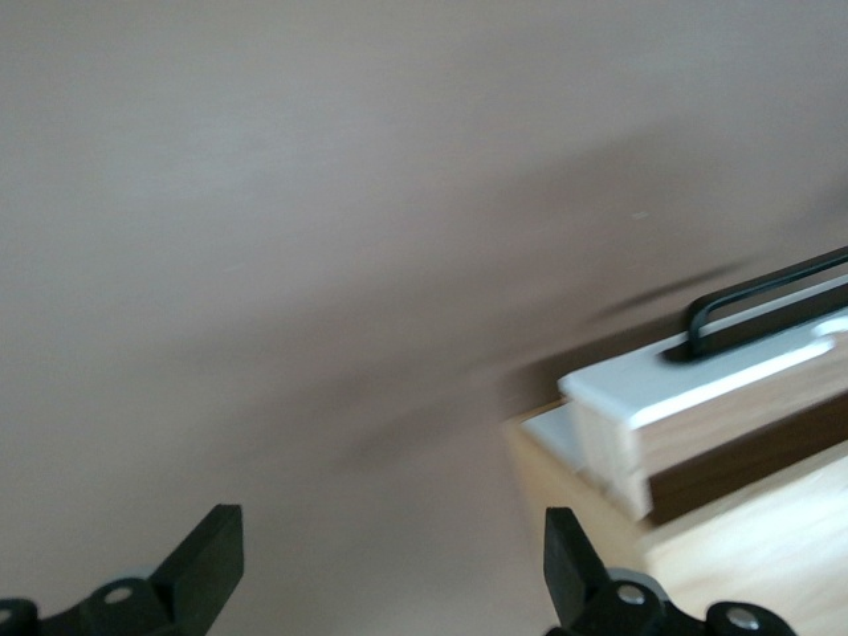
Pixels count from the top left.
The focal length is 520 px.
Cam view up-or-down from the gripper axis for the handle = up
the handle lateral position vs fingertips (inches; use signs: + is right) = 9.1
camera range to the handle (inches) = 13.4
